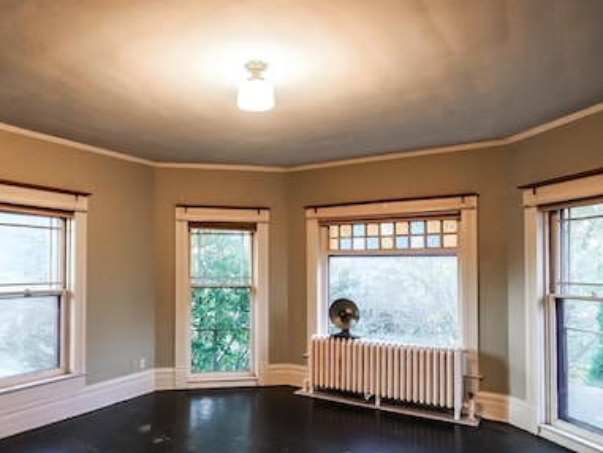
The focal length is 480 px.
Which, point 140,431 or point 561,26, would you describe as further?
point 140,431

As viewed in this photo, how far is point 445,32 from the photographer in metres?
2.49

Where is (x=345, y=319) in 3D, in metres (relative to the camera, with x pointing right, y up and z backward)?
(0.45, -0.98, -5.14)

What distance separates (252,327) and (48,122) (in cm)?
307

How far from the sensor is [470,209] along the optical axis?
4.82 metres

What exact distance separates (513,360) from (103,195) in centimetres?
413

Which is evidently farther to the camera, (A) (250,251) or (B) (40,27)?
(A) (250,251)

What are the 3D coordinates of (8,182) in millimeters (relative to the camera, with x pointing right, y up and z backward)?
(-2398, 359, -3660)

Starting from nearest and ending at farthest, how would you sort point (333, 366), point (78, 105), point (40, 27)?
point (40, 27), point (78, 105), point (333, 366)

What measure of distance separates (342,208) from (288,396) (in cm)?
211

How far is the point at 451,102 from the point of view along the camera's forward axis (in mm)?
3562

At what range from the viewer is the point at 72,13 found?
6.84 ft

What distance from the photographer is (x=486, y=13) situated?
231 centimetres

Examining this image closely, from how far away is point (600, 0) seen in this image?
7.40 feet

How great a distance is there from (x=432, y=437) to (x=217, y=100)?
318 cm

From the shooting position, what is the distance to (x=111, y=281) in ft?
15.3

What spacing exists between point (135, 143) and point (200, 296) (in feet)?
6.21

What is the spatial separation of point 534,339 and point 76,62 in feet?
13.4

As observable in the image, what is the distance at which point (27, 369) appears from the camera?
3902 mm

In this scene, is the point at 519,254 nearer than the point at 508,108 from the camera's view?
No

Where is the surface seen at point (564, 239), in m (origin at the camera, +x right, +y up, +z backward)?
(2.11, -0.12, -4.23)

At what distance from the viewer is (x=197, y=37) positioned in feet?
7.82

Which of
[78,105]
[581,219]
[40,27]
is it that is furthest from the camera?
[581,219]
